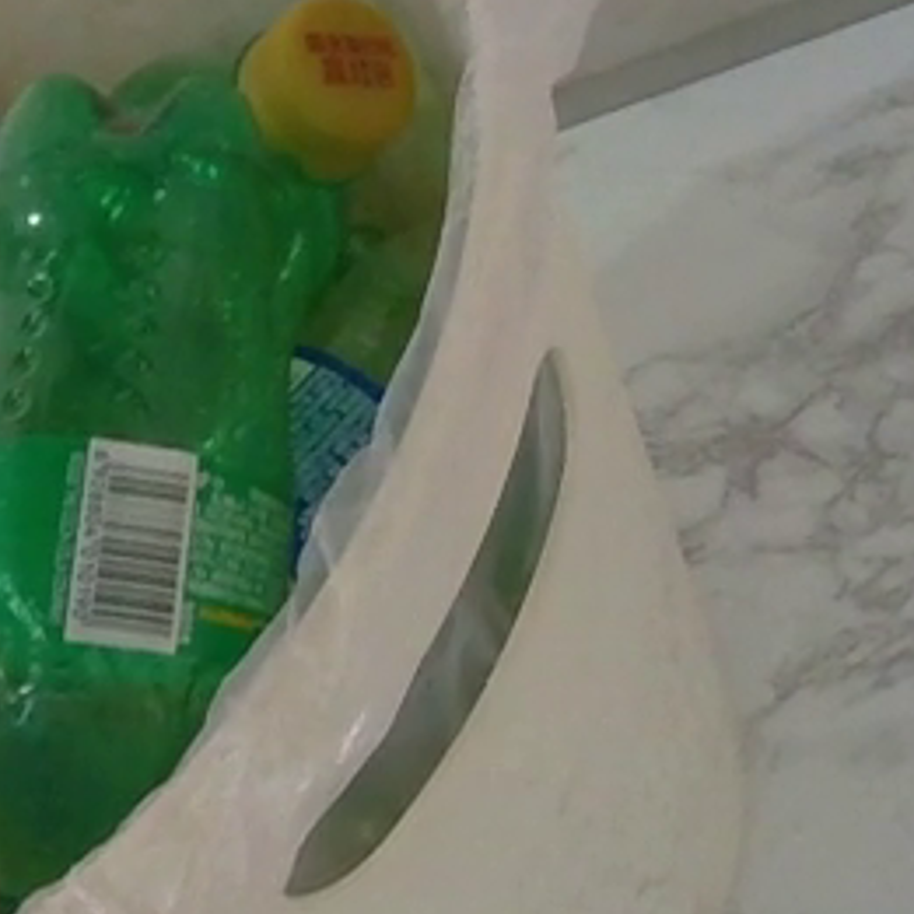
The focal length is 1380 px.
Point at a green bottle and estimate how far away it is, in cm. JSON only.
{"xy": [103, 506], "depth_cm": 20.7}
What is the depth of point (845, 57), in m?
0.530
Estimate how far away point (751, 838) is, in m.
0.425
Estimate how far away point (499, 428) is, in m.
0.180
